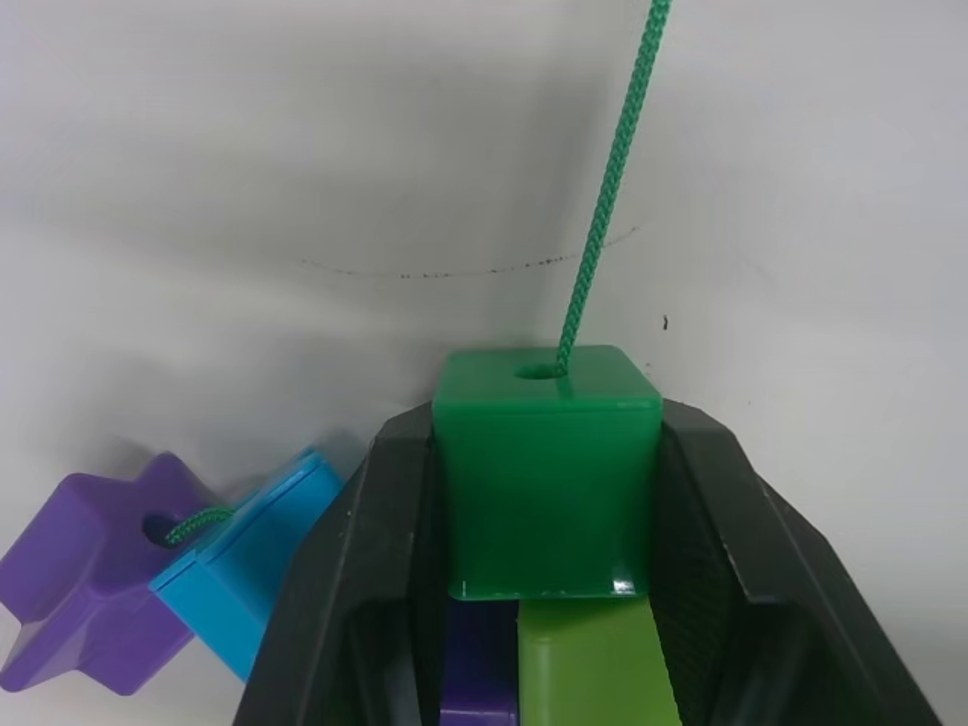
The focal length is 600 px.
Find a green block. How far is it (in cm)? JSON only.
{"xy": [549, 457], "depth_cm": 7.6}
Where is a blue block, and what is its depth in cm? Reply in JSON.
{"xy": [223, 586], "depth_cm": 8.7}
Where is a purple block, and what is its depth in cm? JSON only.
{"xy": [106, 555], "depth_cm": 9.0}
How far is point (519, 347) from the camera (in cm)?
9.8
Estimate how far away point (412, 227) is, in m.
0.09
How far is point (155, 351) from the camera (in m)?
0.10
